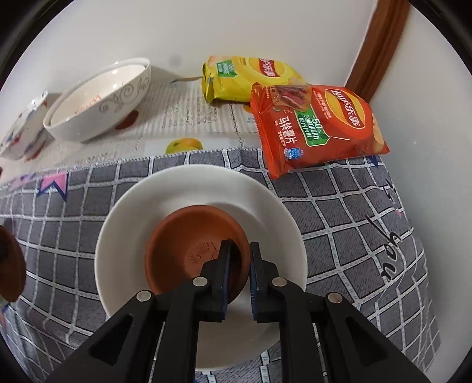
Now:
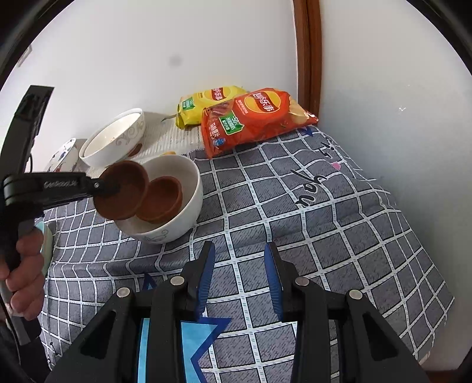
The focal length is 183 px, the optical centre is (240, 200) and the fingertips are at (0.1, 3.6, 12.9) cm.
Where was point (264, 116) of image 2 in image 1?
[351, 132]
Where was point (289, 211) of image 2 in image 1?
[378, 289]
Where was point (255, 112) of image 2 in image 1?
[341, 122]
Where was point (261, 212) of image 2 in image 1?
[348, 285]
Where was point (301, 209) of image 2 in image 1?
[386, 284]
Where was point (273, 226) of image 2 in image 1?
[366, 311]
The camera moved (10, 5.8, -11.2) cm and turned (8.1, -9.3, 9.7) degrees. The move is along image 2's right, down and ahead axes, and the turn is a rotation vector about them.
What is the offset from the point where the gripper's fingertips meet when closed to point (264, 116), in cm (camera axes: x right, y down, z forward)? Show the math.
Same point in image 1: (351, 132)
Lens distortion: too large to triangulate
Depth by eye ≈ 27.1 cm
Right of the camera ≈ 3.9 cm
Down from the camera ≈ -13.6 cm
From the fingertips = (right, down, depth) - fingertips = (3.9, -13.6, 27.1) - (0.1, 3.6, 12.9) = (3.8, -17.2, 14.2) cm
Between the fingers? no
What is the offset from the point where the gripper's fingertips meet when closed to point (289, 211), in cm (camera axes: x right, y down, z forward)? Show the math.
Same point in image 1: (378, 289)
Lens distortion: too large to triangulate
Depth by eye ≈ 19.4 cm
Right of the camera ≈ 5.4 cm
Down from the camera ≈ 1.2 cm
From the fingertips = (right, down, depth) - fingertips = (5.4, 1.2, 19.4) - (0.1, 3.6, 12.9) = (5.3, -2.4, 6.5) cm
Between the fingers? no
